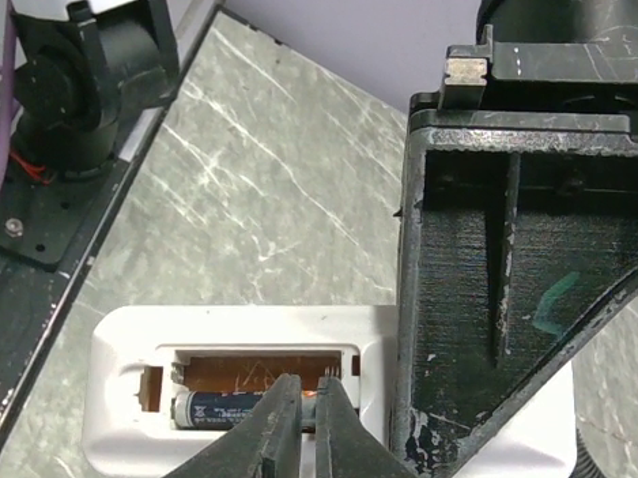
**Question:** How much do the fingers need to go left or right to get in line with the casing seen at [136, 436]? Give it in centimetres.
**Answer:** left: 4.4 cm

